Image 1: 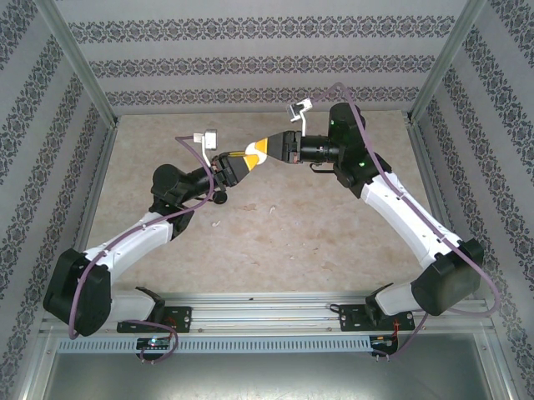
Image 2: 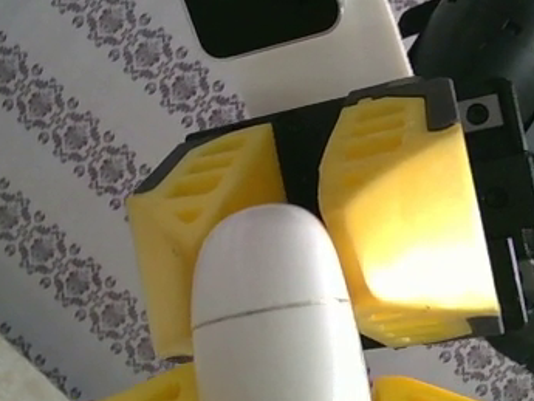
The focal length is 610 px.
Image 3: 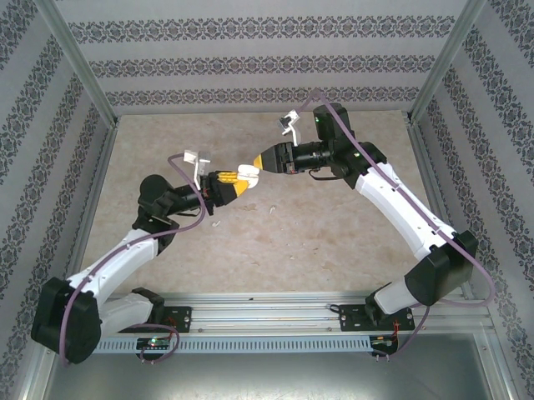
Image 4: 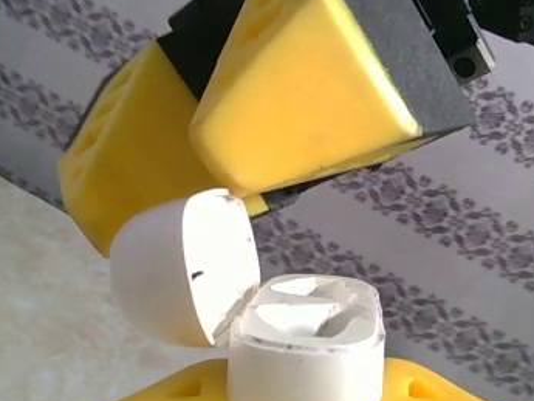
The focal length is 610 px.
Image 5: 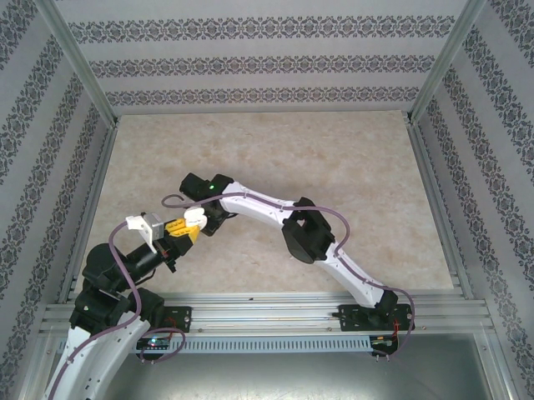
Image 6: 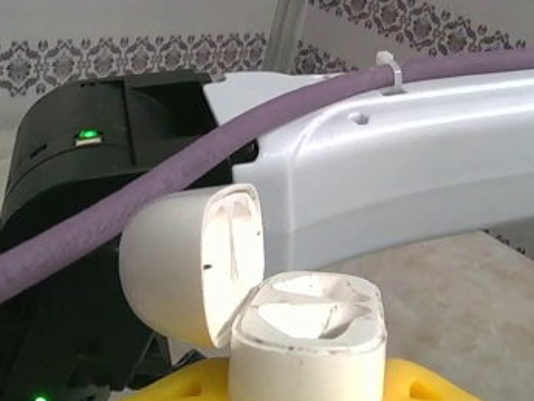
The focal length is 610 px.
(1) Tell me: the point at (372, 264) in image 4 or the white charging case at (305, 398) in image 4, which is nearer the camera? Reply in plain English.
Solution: Out of the point at (372, 264) in image 4 and the white charging case at (305, 398) in image 4, closest to the camera is the white charging case at (305, 398) in image 4.
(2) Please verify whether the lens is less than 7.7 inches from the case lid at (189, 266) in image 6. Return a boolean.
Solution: True
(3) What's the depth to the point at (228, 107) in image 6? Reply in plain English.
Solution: Looking through the camera, the point at (228, 107) in image 6 is about 7.4 inches away.
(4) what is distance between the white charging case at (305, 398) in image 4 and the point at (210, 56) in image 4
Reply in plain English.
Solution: The distance of the white charging case at (305, 398) in image 4 from the point at (210, 56) in image 4 is about 5.0 inches.
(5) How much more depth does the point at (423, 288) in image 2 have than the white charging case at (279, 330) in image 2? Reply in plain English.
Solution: Subtracting the depth of the white charging case at (279, 330) in image 2 from that of the point at (423, 288) in image 2 gives 0.8 inches.
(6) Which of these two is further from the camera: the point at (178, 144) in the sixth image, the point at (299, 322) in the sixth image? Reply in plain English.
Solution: Comparing the point at (178, 144) in the sixth image with the point at (299, 322) in the sixth image, the object at greater depth is the point at (178, 144) in the sixth image.
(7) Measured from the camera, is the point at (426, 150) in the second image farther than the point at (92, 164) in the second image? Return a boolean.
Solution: False
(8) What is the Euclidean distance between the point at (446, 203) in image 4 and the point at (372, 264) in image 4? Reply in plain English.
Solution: The distance of the point at (446, 203) in image 4 from the point at (372, 264) in image 4 is about 4.8 inches.
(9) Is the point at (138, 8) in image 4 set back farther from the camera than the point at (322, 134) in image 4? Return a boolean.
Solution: True
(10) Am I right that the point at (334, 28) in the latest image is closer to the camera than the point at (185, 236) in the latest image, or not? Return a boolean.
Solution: False
